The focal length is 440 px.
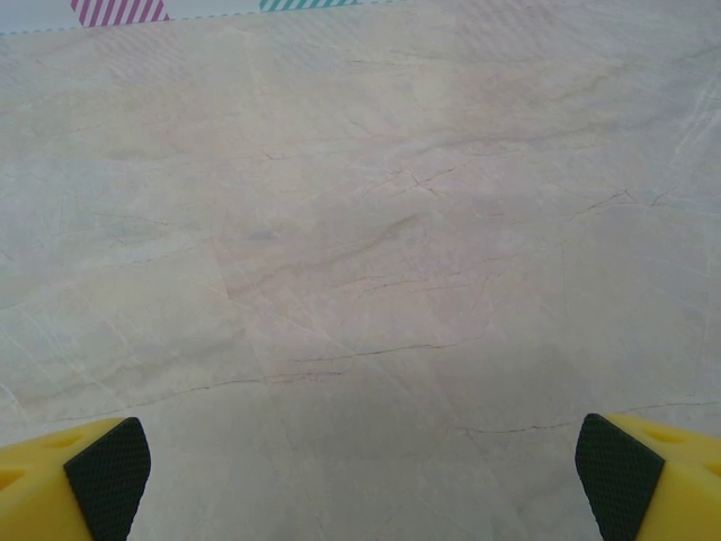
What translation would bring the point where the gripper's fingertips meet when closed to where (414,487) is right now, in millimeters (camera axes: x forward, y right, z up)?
(49, 17, -34)

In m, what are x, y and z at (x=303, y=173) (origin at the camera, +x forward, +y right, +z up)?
(0.241, -0.028, 0.054)

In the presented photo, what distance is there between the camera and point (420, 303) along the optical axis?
0.184 meters

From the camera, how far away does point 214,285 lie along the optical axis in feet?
0.655

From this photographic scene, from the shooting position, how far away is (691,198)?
0.204 meters

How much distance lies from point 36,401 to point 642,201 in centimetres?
27.6

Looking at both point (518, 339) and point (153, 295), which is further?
point (153, 295)

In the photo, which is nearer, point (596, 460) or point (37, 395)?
point (596, 460)

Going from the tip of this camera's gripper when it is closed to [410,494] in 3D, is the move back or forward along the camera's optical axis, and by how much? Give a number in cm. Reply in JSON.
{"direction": "forward", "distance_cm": 4.8}

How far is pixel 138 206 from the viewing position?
23.7 centimetres

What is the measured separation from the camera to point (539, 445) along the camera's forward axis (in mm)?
145

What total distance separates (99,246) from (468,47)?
0.265 m

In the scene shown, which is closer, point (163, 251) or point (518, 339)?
point (518, 339)

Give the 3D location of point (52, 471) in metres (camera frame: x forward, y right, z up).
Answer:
(0.068, -0.047, -0.031)

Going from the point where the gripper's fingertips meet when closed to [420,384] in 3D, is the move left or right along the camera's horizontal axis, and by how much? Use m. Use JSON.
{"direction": "right", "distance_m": 0.023}

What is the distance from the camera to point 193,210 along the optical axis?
9.13 inches

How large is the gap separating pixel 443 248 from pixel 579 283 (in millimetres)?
58

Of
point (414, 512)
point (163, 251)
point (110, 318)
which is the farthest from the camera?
point (163, 251)

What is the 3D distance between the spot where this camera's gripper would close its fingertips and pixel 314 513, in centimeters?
6.4

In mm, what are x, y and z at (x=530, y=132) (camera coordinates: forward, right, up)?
(244, 97, 77)

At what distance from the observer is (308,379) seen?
168mm

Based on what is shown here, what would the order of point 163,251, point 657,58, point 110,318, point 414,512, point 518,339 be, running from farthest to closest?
point 657,58 > point 163,251 > point 110,318 > point 518,339 > point 414,512

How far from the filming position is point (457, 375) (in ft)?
0.535

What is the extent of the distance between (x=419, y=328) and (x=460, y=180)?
89 millimetres

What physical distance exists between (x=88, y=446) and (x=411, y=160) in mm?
201

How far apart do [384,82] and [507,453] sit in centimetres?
23.5

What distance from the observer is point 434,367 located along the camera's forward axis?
166 millimetres
